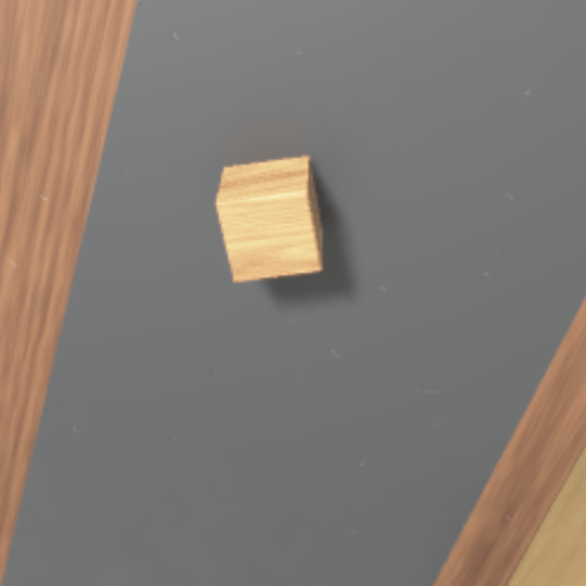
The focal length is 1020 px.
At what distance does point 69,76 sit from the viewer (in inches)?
14.97

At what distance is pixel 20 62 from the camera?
14.89 inches

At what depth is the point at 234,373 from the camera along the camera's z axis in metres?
0.444

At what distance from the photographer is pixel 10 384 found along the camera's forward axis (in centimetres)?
45.2

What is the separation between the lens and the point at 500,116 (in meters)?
0.381

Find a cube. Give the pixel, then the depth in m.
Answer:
(271,220), 0.369 m
